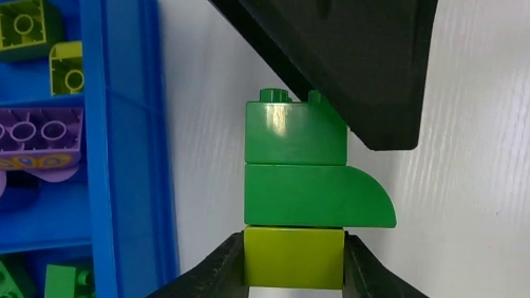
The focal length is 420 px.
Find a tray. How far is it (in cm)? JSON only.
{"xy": [131, 149], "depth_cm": 23.8}
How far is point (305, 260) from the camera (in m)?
0.13
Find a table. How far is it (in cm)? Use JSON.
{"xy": [522, 170], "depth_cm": 26.5}
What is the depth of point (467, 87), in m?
0.27
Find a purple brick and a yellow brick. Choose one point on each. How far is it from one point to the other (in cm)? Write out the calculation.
Purple brick: pixel (25, 133), depth ~ 23.6 cm
Yellow brick: pixel (294, 261), depth ~ 12.8 cm
Difference in the image plane ~ 16.9 cm
Depth difference = 23.6 - 12.8 = 10.8 cm
Straight-line distance = sqrt(difference in the image plane**2 + depth difference**2) = sqrt(16.9**2 + 10.8**2) = 20.1 cm
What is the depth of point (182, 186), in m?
0.28
